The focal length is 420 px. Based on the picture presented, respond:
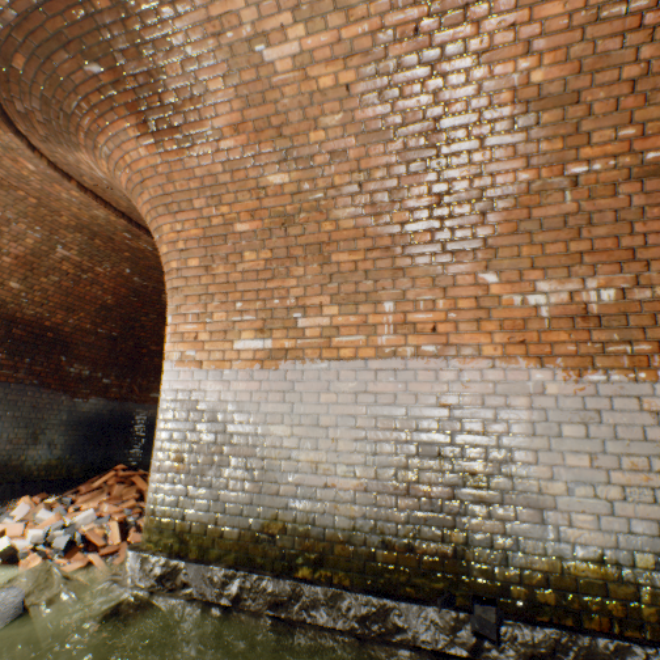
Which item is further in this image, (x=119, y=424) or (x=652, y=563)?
(x=119, y=424)

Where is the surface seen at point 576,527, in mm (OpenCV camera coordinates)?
(1556, 1245, 2811)

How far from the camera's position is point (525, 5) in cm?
273

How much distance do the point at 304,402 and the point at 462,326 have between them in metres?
1.40

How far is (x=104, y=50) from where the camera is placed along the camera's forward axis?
3303 millimetres

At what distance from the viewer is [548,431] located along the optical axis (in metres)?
2.98

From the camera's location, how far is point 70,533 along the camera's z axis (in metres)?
3.98

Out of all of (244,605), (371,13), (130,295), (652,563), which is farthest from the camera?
(130,295)

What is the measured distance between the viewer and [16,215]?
5.89 m

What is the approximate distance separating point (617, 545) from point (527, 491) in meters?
0.54

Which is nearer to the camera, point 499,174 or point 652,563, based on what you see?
point 652,563

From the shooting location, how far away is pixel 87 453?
8.52 meters

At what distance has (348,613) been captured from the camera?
2.96m

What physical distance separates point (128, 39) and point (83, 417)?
7.51m

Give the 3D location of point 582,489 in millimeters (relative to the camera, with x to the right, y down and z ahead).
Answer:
(1615, 1020, 2849)

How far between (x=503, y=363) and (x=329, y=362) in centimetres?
133

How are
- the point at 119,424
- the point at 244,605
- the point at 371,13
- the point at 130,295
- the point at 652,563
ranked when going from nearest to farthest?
the point at 652,563 < the point at 371,13 < the point at 244,605 < the point at 130,295 < the point at 119,424

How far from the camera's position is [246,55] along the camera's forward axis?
319 centimetres

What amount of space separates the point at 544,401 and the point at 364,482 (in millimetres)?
1405

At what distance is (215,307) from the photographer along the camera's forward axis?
3.96 m

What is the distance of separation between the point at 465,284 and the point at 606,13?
190 cm

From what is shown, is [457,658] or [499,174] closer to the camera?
[457,658]

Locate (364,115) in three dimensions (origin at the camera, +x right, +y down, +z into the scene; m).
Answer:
(0.27, -1.70, 3.29)
